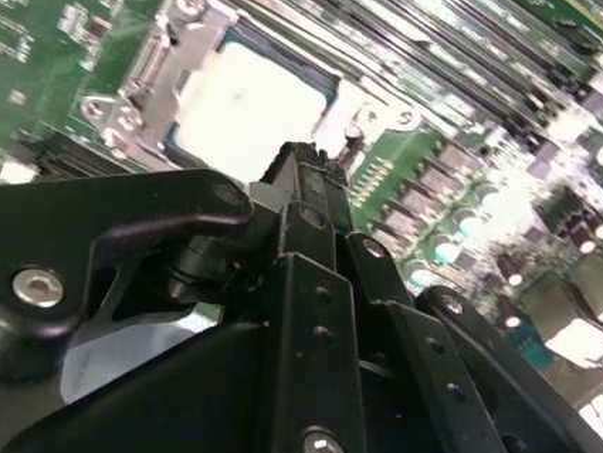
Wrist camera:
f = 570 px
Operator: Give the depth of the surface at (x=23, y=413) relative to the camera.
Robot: 6.4cm
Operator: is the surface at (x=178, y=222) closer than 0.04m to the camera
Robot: no
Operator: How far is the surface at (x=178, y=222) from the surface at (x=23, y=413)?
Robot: 4.0cm
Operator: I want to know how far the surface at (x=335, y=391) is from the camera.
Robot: 7.3cm
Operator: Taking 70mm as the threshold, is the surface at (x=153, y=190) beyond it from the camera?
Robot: yes
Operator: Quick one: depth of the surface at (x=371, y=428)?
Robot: 8.0cm
